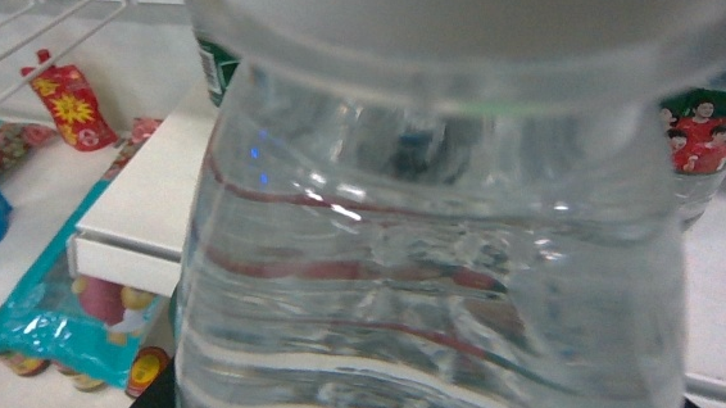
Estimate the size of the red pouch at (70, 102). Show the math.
Real span: about 14.6 cm
Endpoints: (49, 67), (98, 148)
Span in the image = sqrt((98 - 49)^2 + (148 - 67)^2) = 95 px
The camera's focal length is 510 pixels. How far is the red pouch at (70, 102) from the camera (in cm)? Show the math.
Depth = focal length * real span / span in the image = 510 * 14.6 / 95 = 78.4 cm
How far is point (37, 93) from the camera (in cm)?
75.0
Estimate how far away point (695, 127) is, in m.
0.251
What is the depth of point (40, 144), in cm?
82.9
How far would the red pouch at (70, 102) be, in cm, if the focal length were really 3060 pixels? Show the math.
Depth = focal length * real span / span in the image = 3060 * 14.6 / 95 = 470.3 cm
